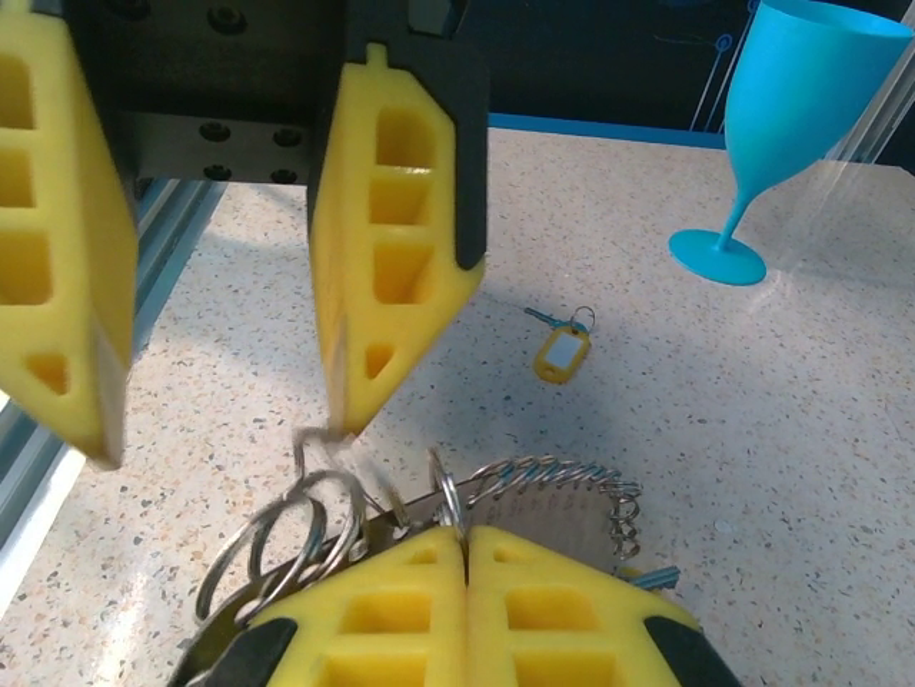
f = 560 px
1. Would a left-to-right scan of this photo reach the yellow tag at pixel (564, 351) before the blue goblet?
Yes
2. Which of the gripper's sides, right or left, faces away from the blue goblet from the wrist camera's view?
Left
3. Would pushing the yellow tag at pixel (564, 351) toward the gripper mean moving it leftward in the camera's view?
Yes
